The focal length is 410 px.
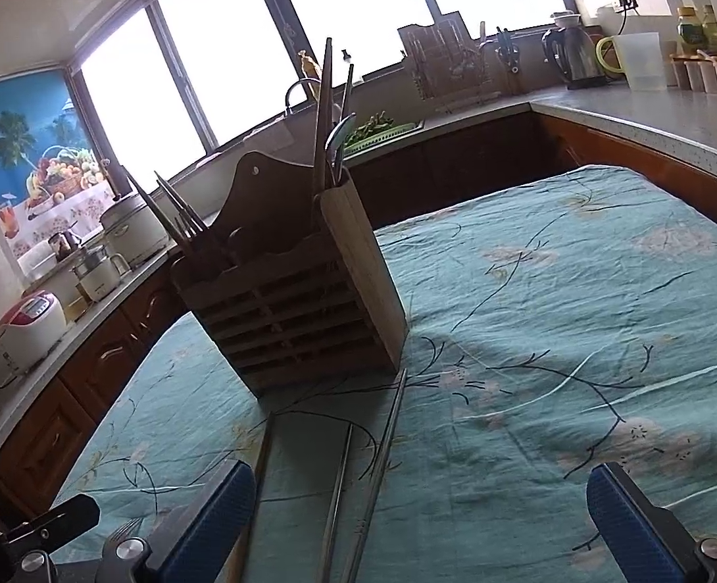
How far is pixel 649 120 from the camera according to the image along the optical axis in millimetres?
421

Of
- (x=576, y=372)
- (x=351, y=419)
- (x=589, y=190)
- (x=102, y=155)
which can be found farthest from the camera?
(x=102, y=155)

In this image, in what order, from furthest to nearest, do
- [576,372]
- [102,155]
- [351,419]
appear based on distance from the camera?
[102,155] → [351,419] → [576,372]

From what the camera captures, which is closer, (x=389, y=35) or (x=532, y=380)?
(x=532, y=380)

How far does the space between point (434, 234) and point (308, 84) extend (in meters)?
1.387

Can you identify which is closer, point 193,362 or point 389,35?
point 193,362

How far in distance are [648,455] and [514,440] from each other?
68 millimetres

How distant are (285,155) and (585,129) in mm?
1303

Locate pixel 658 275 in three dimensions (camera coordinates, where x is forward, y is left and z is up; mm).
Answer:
(228, -207, 18)

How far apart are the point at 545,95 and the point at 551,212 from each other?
90.2cm

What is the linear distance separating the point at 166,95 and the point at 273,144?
0.739 m

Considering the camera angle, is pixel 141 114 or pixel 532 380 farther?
pixel 141 114

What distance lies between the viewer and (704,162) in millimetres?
285

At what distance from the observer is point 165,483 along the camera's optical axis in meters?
0.271

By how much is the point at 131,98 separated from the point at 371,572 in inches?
93.04

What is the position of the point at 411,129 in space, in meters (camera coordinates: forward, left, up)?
(1.155, -0.145, 0.493)

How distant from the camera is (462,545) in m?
0.142

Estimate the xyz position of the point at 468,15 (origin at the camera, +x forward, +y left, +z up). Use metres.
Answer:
(1.416, -0.411, 1.220)

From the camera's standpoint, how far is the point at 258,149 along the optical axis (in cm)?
168.3

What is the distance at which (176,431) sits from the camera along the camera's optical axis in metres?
0.332

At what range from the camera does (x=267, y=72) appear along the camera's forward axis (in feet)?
5.410

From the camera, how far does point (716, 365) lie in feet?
0.477

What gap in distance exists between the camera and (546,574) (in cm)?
11.3
